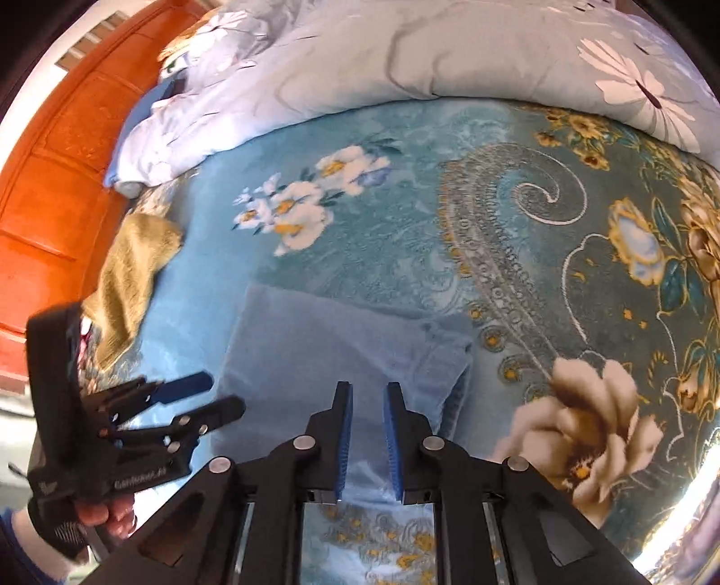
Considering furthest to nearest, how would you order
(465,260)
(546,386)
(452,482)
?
(465,260), (546,386), (452,482)

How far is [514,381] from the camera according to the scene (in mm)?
178

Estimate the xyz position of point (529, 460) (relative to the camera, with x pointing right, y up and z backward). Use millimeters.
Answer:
(122, -108, -157)

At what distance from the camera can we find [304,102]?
30.3 cm

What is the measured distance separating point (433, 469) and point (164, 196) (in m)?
0.714

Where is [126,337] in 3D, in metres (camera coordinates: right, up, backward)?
(-0.442, -0.043, -0.373)

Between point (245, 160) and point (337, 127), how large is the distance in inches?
6.73

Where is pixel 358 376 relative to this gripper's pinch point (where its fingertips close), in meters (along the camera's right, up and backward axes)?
(-0.006, -0.012, -0.082)

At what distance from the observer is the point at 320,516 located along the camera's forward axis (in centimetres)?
20.5

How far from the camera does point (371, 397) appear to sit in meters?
0.203

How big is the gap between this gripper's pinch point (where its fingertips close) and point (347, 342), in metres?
0.096

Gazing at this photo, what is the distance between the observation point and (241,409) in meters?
0.176

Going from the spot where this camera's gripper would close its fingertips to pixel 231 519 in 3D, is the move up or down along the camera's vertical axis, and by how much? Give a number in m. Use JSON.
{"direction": "down", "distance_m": 0.019}

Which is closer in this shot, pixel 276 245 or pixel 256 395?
pixel 256 395

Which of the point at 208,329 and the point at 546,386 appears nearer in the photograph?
the point at 546,386

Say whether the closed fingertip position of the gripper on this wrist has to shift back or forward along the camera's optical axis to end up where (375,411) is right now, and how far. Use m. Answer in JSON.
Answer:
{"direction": "forward", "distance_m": 0.069}

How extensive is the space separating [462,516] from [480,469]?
0.066 feet

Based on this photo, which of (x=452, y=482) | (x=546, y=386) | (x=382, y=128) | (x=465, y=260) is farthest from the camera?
(x=382, y=128)

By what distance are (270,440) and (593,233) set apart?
0.337 m

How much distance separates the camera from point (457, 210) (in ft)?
0.739

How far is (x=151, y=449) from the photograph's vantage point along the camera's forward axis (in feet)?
0.337

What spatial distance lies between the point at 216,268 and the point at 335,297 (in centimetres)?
19.6

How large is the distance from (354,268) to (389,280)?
0.117ft

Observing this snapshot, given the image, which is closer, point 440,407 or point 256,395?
point 440,407

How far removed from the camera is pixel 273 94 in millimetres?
310

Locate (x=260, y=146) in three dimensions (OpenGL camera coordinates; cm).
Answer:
(-16.8, 27.3, -36.7)

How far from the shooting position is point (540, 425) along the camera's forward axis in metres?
0.161
